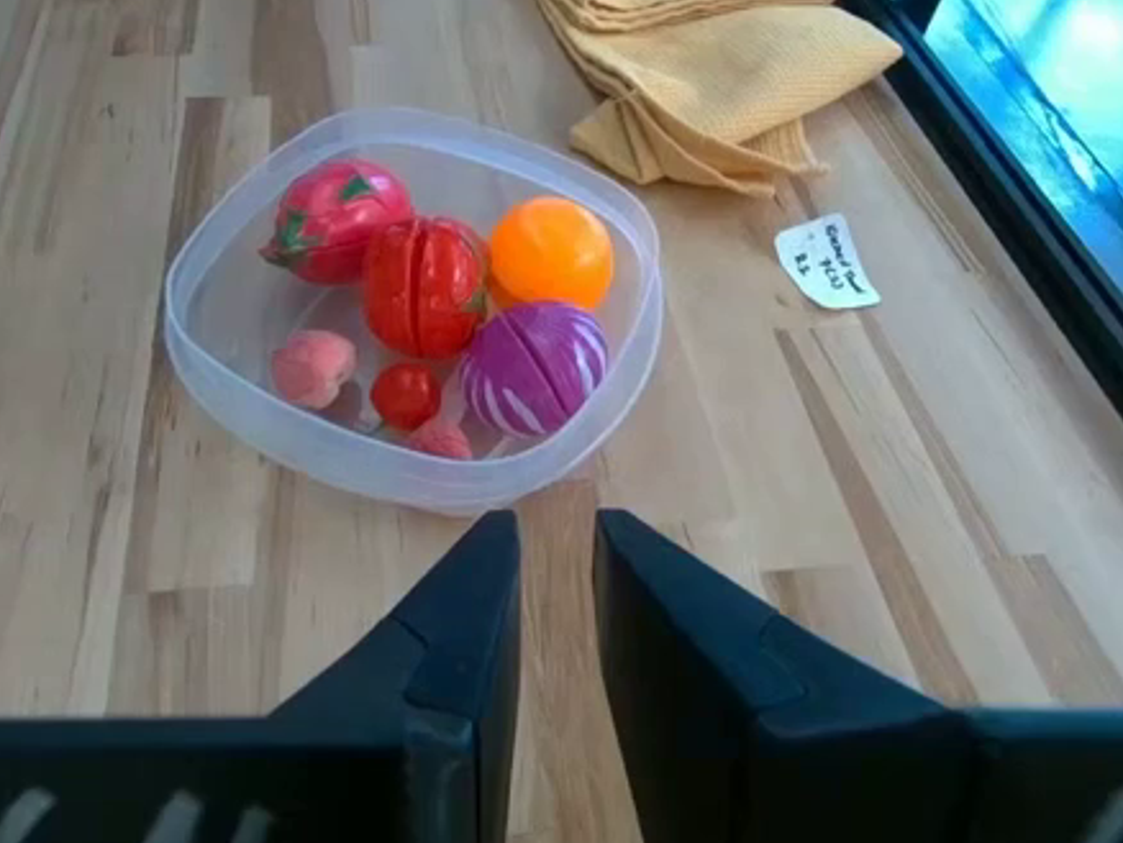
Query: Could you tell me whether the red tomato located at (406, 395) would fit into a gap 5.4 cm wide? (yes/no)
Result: yes
